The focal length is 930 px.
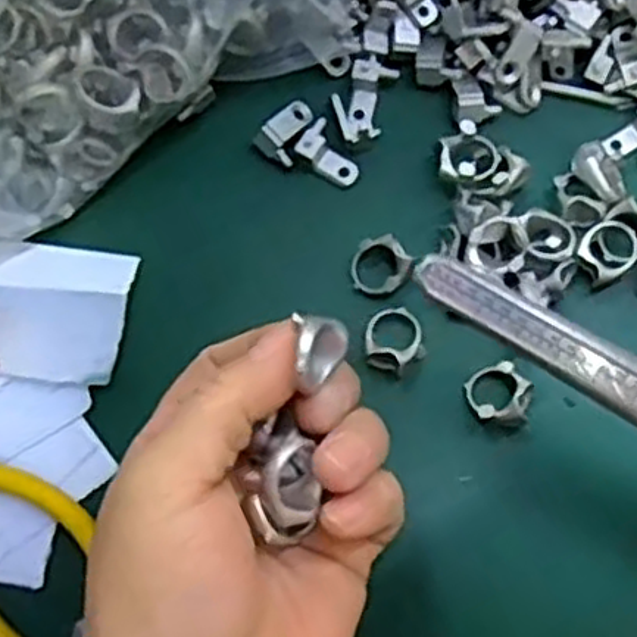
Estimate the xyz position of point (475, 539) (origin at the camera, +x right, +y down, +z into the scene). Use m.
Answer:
(0.053, 0.074, 0.307)

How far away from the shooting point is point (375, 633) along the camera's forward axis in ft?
0.995

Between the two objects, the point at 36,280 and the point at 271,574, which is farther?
the point at 36,280

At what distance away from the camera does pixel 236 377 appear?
232mm

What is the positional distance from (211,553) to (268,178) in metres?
0.167

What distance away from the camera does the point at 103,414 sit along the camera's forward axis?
1.059 feet

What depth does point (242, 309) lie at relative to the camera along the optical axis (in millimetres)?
336

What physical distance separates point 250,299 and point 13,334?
0.269ft

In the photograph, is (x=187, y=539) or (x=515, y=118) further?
(x=515, y=118)

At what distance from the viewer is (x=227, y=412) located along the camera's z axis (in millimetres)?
229

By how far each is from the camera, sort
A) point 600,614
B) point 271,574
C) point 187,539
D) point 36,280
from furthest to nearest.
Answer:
point 36,280
point 600,614
point 271,574
point 187,539

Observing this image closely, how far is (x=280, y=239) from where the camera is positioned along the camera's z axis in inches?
13.49

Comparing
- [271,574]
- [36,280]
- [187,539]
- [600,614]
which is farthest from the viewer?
[36,280]

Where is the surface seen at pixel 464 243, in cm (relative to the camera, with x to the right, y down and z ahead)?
(5.0, -2.6, 32.0)

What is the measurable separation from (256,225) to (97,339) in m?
0.070

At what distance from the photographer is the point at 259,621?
0.225m

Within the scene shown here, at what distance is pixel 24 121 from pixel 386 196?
12.6 cm

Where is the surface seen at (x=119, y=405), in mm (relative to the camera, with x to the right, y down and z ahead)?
(-68, 30, 323)

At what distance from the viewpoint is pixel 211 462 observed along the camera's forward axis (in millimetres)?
225

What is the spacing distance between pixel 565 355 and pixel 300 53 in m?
0.171

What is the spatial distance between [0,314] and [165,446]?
5.17 inches

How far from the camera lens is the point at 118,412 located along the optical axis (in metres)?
0.323
